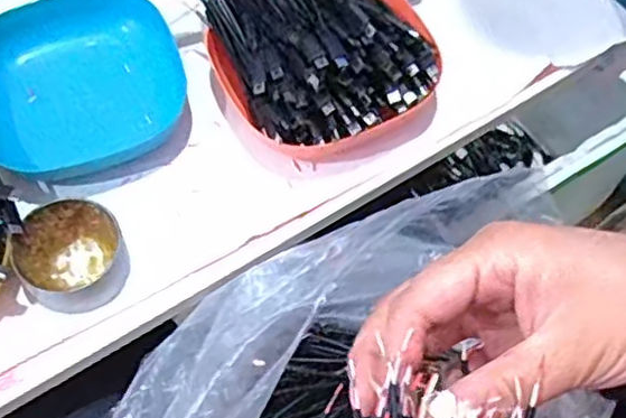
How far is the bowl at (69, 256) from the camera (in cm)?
43.4
